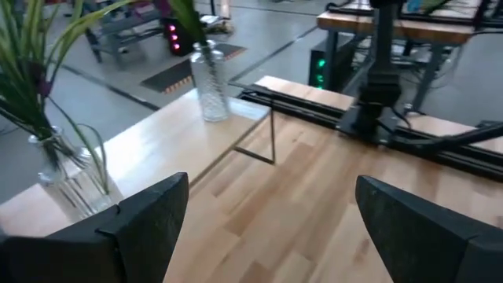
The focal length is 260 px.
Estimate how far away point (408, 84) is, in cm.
224.1
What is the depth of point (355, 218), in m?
0.46
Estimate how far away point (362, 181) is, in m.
0.10
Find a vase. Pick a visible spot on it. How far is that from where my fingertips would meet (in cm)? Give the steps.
Where the fingertips would meet: at (276, 188), depth ≈ 11.0 cm
Vase: at (207, 58), depth ≈ 40.8 cm
Ahead = object depth - fingertip depth = 40.8 - 11.0 = 29.8 cm
Right of the fingertips ≈ -8.4 cm
Down from the fingertips ≈ -15.5 cm
Distance = √(ahead² + right² + down²) = √(29.8² + (-8.4)² + (-15.5)²) = 34.6 cm
